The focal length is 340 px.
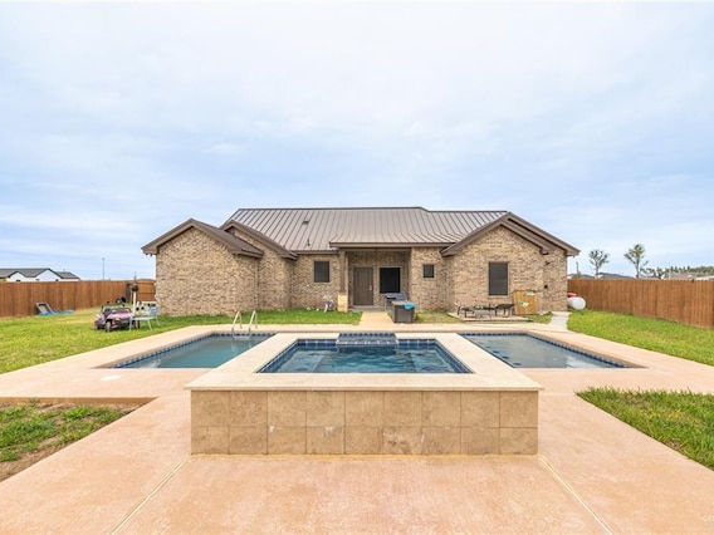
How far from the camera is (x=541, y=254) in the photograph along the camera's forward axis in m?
15.5

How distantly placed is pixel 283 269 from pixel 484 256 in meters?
9.98

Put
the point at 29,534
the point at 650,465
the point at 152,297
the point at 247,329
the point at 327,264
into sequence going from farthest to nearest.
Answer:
the point at 152,297 > the point at 327,264 > the point at 247,329 > the point at 650,465 > the point at 29,534

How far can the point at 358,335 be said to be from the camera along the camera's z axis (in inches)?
376

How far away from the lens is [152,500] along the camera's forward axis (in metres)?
2.77

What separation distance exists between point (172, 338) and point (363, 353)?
5653mm

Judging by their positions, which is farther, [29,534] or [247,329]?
[247,329]

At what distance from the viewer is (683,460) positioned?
3186 mm

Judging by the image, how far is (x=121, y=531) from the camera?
243 centimetres

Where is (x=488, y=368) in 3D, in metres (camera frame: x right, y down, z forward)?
(1.62, 1.24, 4.05)

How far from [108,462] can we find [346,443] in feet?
7.49

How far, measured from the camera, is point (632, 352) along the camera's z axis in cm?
760

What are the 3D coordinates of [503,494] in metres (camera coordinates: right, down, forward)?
(1.21, 1.87, 2.72)

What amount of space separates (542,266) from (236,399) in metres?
15.7

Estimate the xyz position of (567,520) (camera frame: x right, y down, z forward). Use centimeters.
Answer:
(154, 185, 238)

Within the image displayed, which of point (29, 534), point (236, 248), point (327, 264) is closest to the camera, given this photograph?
point (29, 534)

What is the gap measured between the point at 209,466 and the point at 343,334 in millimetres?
6162

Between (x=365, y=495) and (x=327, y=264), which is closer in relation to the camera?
(x=365, y=495)

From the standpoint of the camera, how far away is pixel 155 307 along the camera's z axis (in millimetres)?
14006

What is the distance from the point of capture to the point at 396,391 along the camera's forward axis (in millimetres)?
3332

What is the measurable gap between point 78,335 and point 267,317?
6.16 m

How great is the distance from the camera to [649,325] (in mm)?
11836

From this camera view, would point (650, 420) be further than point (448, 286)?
No
